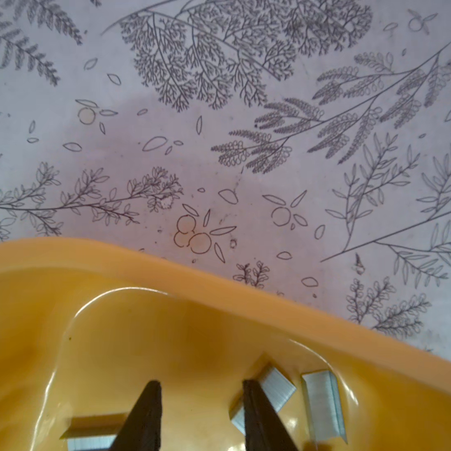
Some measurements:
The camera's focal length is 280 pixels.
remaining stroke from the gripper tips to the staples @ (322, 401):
1.1 centimetres
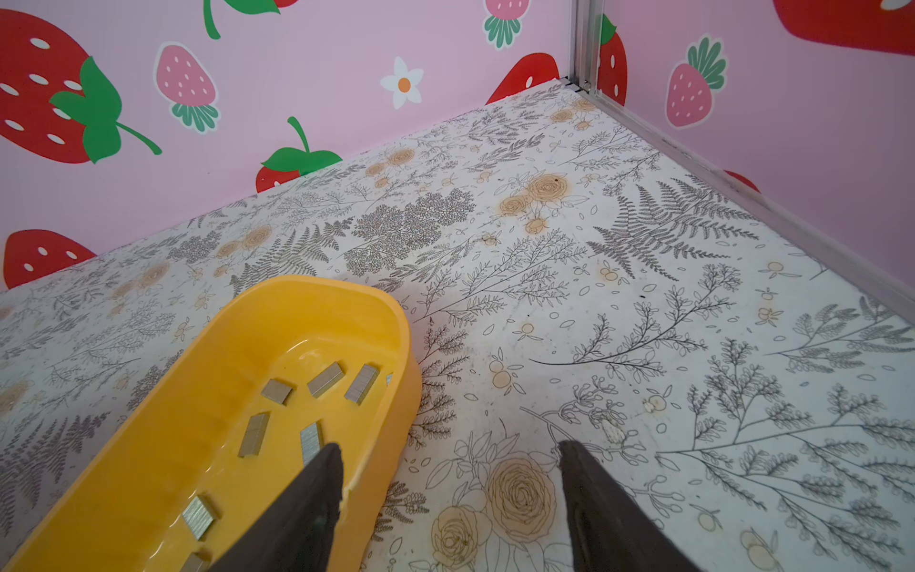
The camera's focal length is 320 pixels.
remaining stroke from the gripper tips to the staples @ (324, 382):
12.7 centimetres
